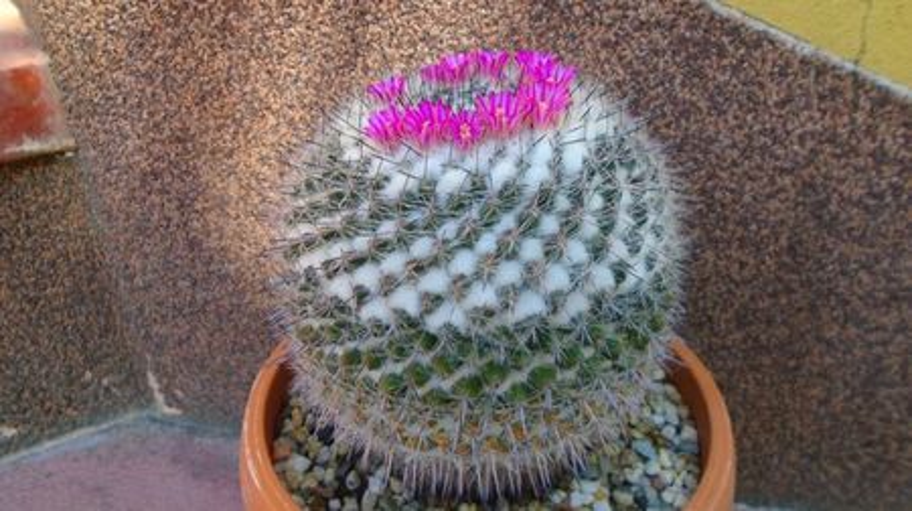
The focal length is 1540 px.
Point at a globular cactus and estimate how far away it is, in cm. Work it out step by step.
Pixel: (481, 270)
Edges: (448, 493), (509, 55)
Span in pixels = sqrt((509 - 448)^2 + (493 - 55)^2) = 442 px
True span: about 11.8 cm
Depth = focal length * true span / span in pixels = 1540 * 11.8 / 442 = 41.1 cm
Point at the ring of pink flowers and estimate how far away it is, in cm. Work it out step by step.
Pixel: (487, 108)
Edges: (367, 122), (572, 82)
Span in pixels = sqrt((572 - 367)^2 + (122 - 82)^2) = 209 px
True span: about 5.5 cm
Depth = focal length * true span / span in pixels = 1540 * 5.5 / 209 = 40.5 cm
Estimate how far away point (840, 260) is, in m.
0.535
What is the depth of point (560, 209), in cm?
40.3
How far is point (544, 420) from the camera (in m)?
0.423
